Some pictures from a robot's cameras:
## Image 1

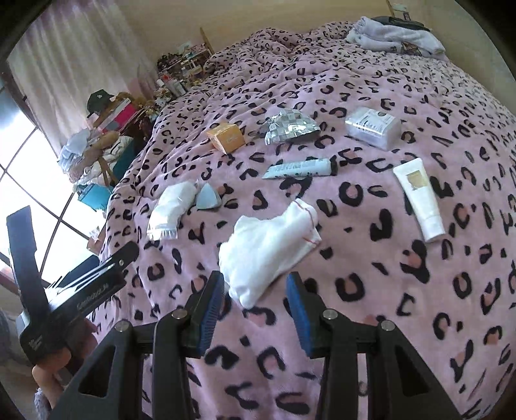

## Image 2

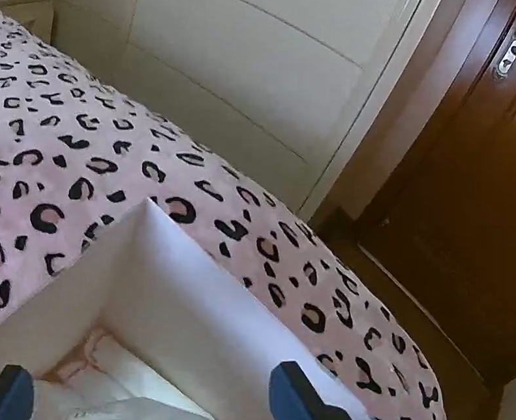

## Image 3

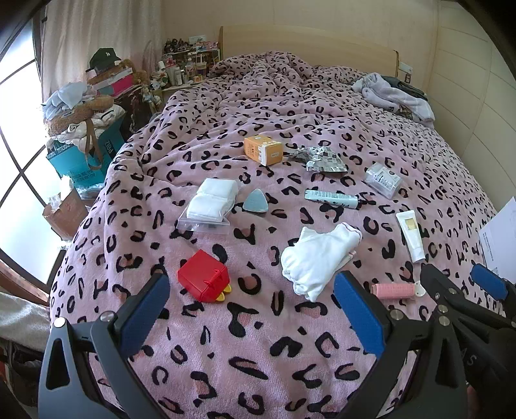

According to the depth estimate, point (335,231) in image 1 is 219 mm from the camera.
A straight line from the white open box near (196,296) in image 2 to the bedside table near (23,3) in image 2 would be 1575 mm long.
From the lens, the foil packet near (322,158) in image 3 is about 387 mm away.
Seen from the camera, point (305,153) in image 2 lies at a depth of 1057 mm.
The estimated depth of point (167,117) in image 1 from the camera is 605 mm.
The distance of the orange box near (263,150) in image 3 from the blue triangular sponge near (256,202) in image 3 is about 124 mm.
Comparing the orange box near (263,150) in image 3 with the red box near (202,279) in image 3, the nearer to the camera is the red box.
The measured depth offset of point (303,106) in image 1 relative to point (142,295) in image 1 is 77 mm.
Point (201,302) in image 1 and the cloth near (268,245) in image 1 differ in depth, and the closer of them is point (201,302) in image 1.
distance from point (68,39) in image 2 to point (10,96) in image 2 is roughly 1143 mm
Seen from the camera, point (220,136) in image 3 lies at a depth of 495 mm.
